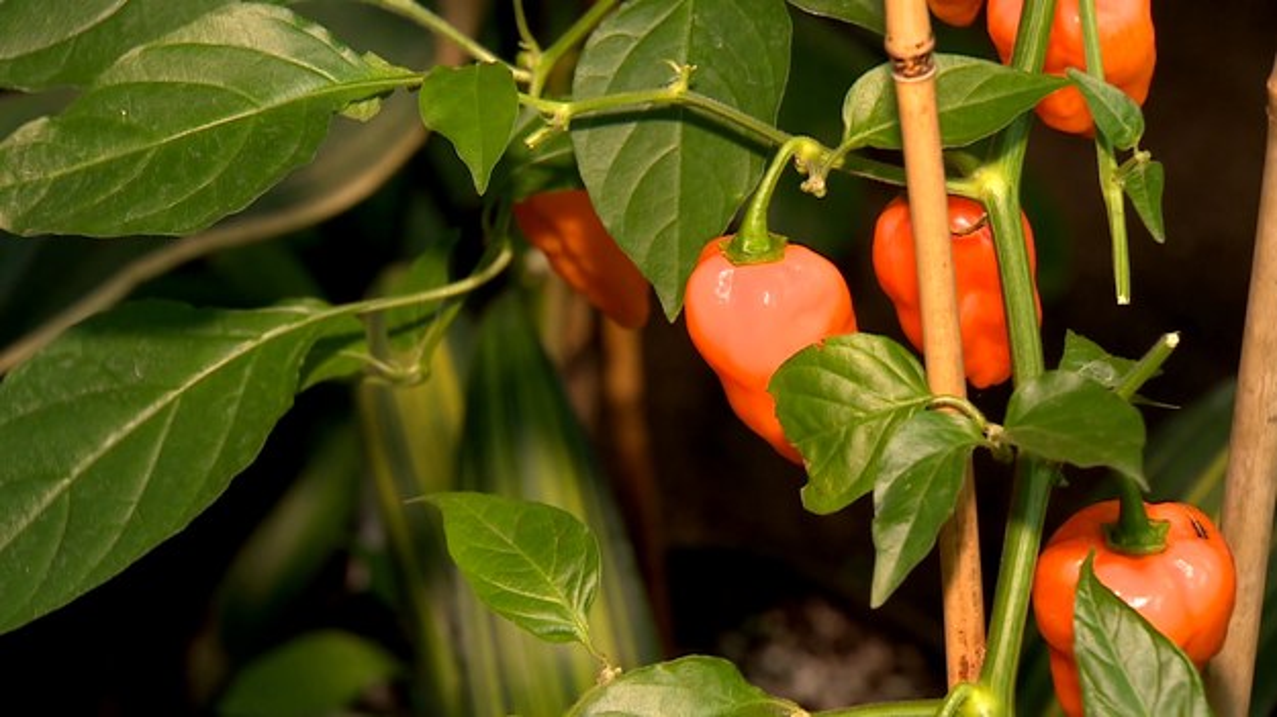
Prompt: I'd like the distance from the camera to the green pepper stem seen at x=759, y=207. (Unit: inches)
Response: Around 24.1 in

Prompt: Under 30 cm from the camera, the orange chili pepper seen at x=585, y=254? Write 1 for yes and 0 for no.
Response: 0

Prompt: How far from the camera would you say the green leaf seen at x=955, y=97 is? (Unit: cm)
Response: Around 58.4 cm

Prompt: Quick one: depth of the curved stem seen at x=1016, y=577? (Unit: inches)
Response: Around 23.2 in

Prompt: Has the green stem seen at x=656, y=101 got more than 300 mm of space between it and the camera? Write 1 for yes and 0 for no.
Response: 1

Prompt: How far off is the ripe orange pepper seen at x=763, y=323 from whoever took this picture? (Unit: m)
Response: Around 0.615 m

